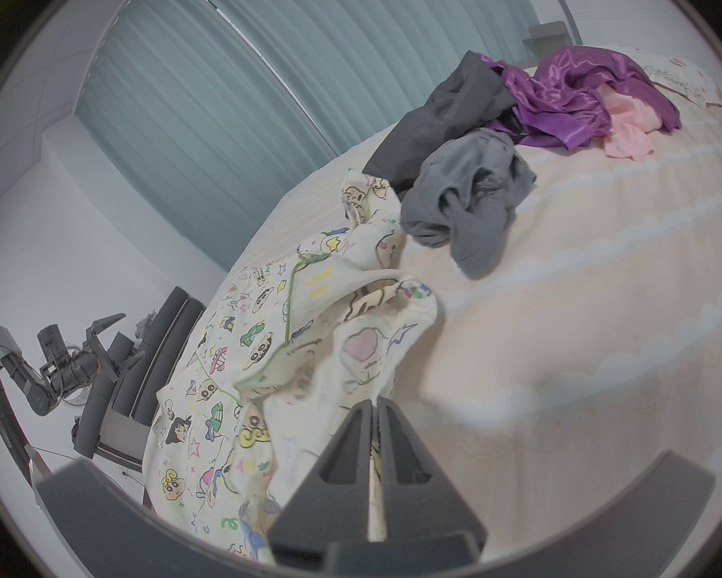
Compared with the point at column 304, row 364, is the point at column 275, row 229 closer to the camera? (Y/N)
N
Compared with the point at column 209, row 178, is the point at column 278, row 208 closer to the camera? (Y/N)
Y
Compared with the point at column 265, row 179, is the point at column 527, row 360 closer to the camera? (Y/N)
Y
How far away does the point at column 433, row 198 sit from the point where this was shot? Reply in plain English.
I'd estimate 12.0 cm.
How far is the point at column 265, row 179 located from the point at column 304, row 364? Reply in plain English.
approx 167.5 cm
